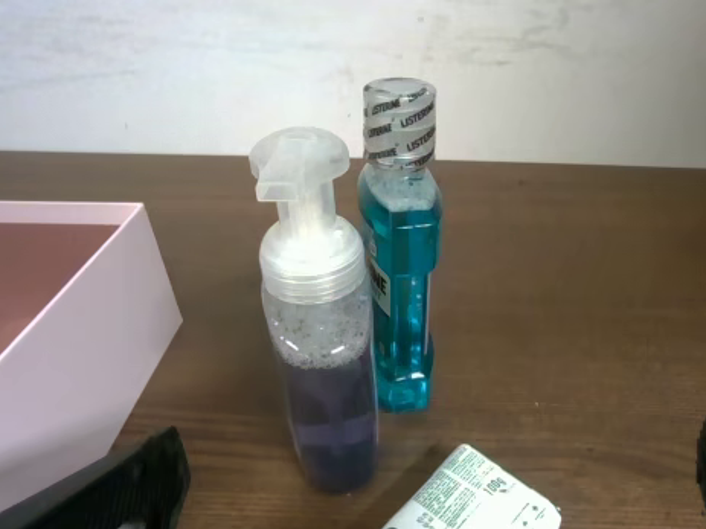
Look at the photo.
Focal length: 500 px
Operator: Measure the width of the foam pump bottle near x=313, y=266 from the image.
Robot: About 4.2 cm.
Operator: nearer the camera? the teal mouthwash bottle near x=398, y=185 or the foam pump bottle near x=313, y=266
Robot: The foam pump bottle.
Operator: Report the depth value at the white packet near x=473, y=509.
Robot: About 20.7 cm.
